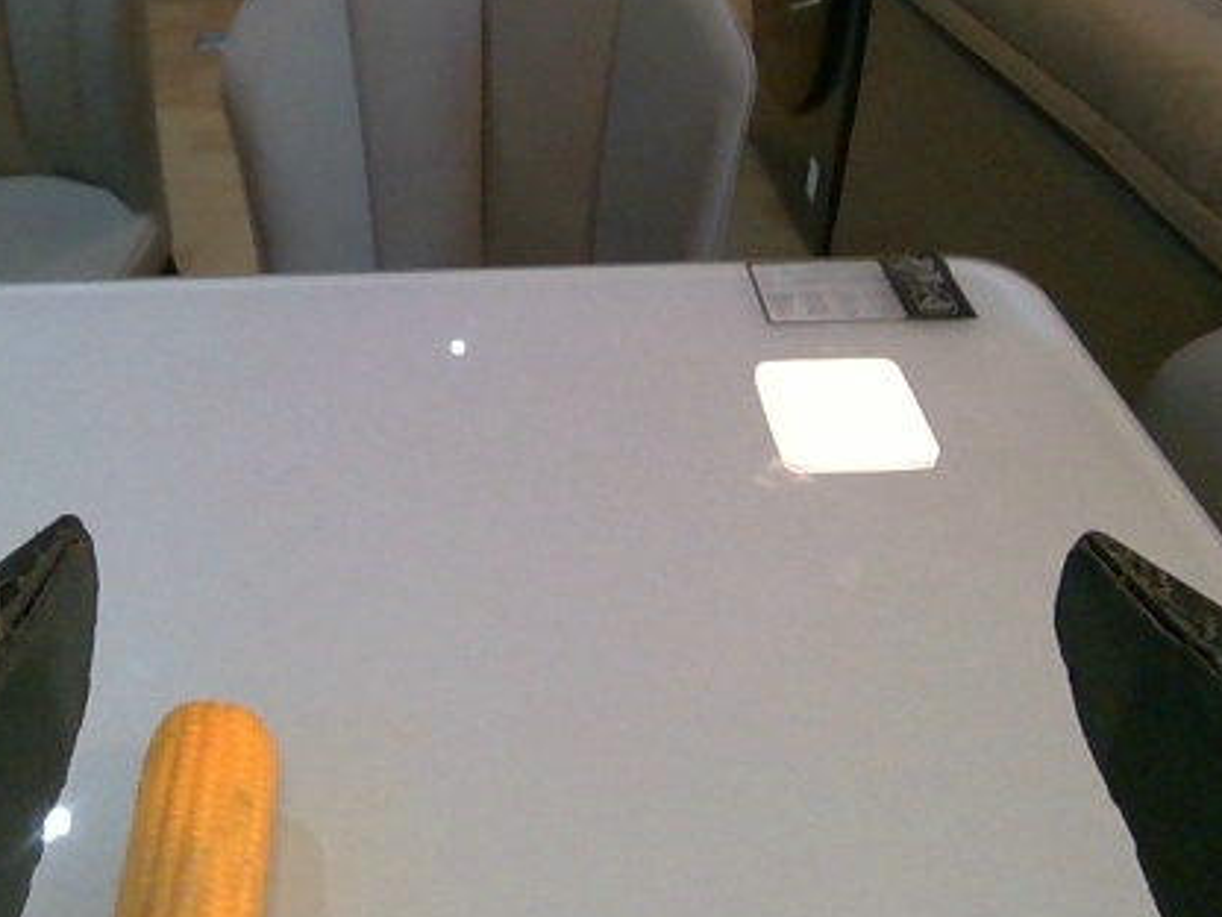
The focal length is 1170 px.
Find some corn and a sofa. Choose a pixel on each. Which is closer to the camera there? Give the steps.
Corn: pixel (192, 847), depth ≈ 38.5 cm
Sofa: pixel (1126, 145), depth ≈ 117.1 cm
Comparison: 38.5 < 117.1
Closer to the camera: corn
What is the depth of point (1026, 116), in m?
1.369
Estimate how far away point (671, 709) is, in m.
0.514
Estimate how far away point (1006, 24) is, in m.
1.406
